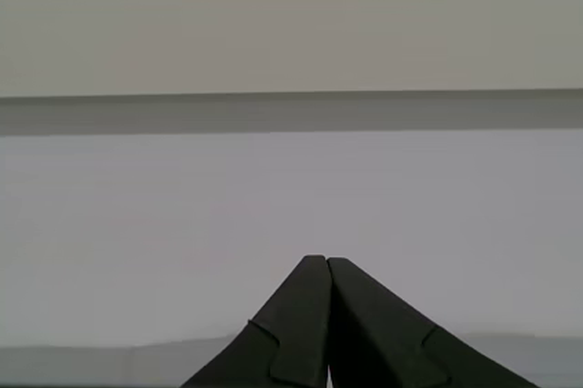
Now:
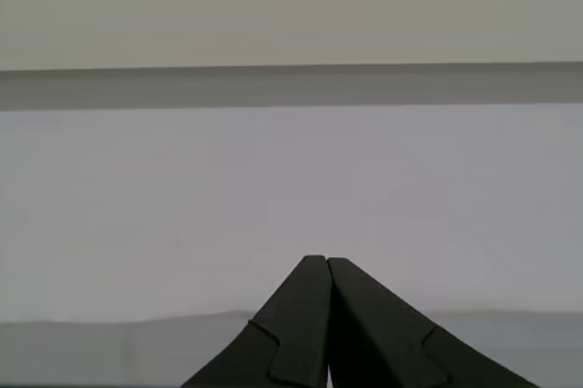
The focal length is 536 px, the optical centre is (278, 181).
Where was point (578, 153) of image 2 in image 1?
[577, 177]
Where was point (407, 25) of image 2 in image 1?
[405, 53]
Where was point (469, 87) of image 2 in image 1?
[468, 112]
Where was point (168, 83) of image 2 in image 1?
[167, 108]
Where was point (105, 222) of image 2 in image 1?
[104, 246]
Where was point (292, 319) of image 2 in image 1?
on the gripper
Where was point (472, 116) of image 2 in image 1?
[470, 140]
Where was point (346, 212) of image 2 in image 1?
[345, 236]
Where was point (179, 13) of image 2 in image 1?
[178, 41]
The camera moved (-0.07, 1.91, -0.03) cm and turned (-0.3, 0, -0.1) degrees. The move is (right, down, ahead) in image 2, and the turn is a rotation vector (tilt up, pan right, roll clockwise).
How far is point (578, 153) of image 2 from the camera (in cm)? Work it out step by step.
Same point in image 1: (577, 177)
Lens distortion: small
Without the rotation = (577, 177) rotated by (0.3, 0, 0.1) degrees = (577, 175)
Parallax in y = 175 - 153 = 22 px
Pixels from centre = 175 - 181 = -6 px
Depth = (focal length * move down - pixels from centre * move ahead) / parallax = (536 * 1.91 - (-6) * (-0.03)) / 22 = (1023.76 - 0.18) / 22 = 1023.58 / 22 = 46.5 cm
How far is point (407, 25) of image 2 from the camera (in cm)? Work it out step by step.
Same point in image 1: (405, 53)
Lens distortion: small
Without the rotation = (405, 53) rotated by (0.3, 0, 0.1) degrees = (405, 50)
Parallax in y = 50 - 25 = 25 px
Pixels from centre = 50 - 181 = -131 px
Depth = (focal length * move down - pixels from centre * move ahead) / parallax = (536 * 1.91 - (-131) * (-0.03)) / 25 = (1023.76 - 3.93) / 25 = 1019.83 / 25 = 40.8 cm
